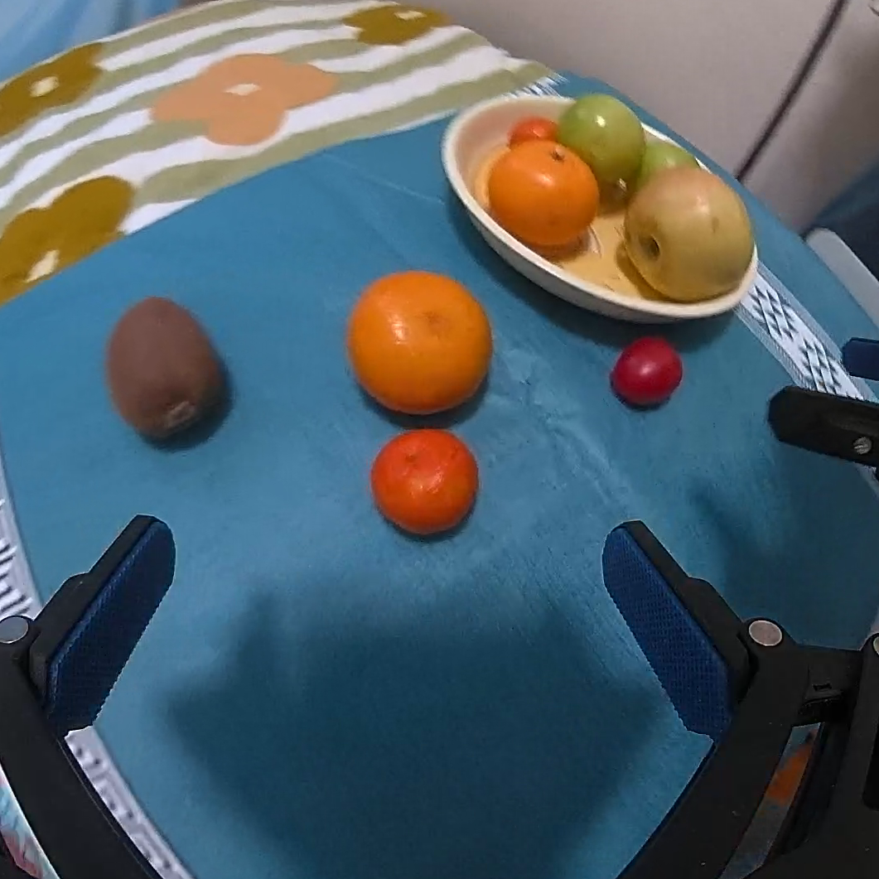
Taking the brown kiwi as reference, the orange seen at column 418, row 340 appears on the right side in the photo.
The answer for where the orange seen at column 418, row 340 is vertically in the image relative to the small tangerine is up.
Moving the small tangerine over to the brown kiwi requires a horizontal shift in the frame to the left.
